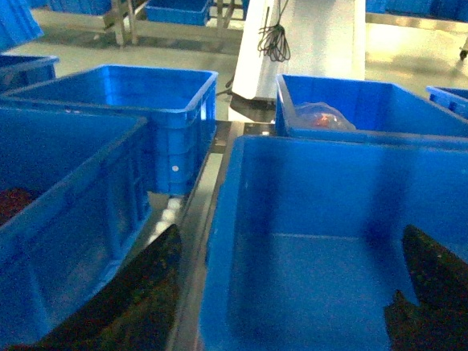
I need the distance between the fingertips and the blue box located at (307, 266).
1: 713 mm 2: 1459 mm 3: 349 mm 4: 171 mm
Answer:
3
